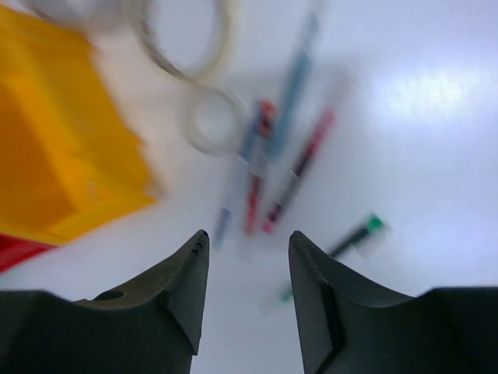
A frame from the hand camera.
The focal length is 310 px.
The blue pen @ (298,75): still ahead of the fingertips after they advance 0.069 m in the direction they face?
Yes

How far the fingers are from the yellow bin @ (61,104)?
I'd put it at 16.9 cm.

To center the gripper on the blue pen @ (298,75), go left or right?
Right, no doubt.

